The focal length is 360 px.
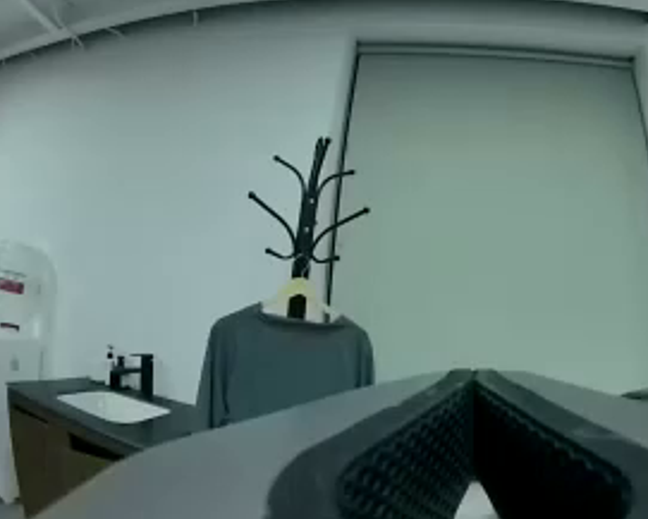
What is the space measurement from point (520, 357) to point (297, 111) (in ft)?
5.04

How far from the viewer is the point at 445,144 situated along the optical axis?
1.62 metres

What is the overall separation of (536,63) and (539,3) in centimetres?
34.5

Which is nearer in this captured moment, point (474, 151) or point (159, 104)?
point (474, 151)

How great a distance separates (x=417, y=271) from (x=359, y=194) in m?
0.46

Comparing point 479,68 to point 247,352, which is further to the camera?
point 479,68

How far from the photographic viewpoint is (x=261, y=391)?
1018 mm

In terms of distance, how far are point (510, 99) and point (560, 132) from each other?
32.1 cm

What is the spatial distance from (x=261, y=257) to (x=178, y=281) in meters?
0.45

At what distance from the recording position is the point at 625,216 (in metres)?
1.27

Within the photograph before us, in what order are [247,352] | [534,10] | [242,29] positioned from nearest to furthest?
[247,352], [534,10], [242,29]

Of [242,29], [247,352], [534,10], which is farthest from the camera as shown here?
[242,29]

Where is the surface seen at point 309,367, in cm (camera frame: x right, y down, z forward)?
(-4.8, 30.5, 107.2)

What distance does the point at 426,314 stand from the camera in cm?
153.7

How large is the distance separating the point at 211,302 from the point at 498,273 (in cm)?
128.0

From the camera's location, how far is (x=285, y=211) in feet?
5.47

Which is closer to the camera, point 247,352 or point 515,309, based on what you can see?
point 247,352

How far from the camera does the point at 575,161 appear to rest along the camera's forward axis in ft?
4.55

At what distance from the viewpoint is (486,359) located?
55.99 inches

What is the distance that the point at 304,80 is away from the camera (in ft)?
5.72

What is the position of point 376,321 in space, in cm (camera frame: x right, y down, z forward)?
(22.1, 27.6, 161.2)

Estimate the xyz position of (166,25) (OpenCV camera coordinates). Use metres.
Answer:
(-1.140, -1.439, 2.166)

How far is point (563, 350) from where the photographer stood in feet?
4.31
